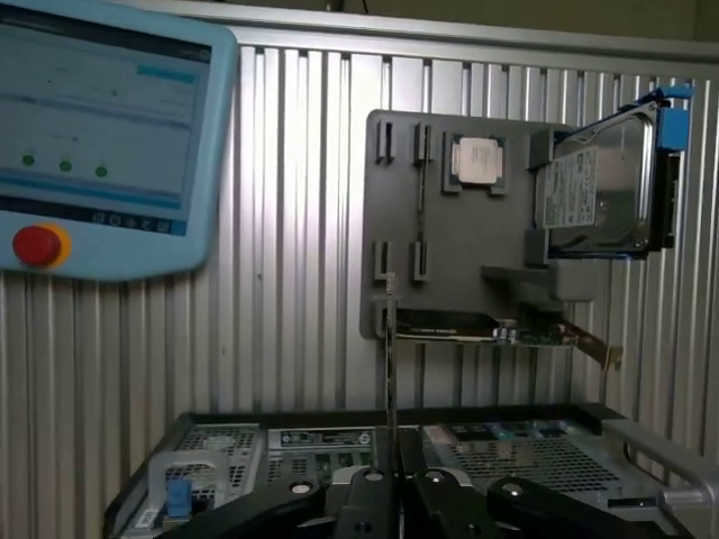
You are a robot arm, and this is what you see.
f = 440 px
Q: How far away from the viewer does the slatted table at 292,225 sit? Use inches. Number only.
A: 16
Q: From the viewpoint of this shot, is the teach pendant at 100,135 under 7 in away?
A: Nope
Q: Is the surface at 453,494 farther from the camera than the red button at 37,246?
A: Nope
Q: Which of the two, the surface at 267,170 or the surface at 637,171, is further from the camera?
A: surface at 267,170
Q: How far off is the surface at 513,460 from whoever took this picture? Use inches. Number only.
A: 14
